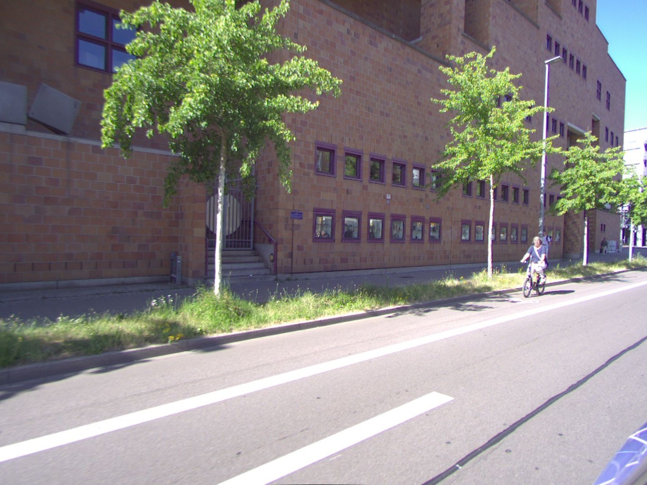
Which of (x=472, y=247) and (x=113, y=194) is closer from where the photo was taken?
(x=113, y=194)

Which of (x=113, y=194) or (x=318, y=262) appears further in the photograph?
(x=318, y=262)

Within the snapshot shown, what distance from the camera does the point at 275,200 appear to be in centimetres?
1161

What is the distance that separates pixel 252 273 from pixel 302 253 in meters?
1.72

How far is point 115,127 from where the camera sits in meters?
5.85

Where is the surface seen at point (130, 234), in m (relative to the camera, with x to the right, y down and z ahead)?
(-4.74, -0.18, 9.84)

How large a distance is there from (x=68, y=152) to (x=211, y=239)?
157 inches

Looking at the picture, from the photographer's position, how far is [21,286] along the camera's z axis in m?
8.48

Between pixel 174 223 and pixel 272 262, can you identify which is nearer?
pixel 174 223

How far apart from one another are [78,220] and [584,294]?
44.0 ft

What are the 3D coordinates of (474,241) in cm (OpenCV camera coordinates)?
(689, -5, 1834)

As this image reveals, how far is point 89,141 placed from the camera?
361 inches

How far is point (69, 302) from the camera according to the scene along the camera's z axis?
24.8ft

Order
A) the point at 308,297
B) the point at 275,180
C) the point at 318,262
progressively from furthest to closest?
the point at 318,262 → the point at 275,180 → the point at 308,297

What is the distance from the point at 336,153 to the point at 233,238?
4.17 meters

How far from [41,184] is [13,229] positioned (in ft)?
3.46

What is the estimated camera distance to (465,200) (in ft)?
58.2

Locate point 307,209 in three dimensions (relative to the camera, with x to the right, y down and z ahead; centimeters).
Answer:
(-47, -95, 1210)

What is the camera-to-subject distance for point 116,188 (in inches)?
377

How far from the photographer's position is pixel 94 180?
9.28 metres

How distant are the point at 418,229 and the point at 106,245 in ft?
36.5

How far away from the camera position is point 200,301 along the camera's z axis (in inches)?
266

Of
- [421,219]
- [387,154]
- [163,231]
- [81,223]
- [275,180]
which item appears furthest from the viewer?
[421,219]
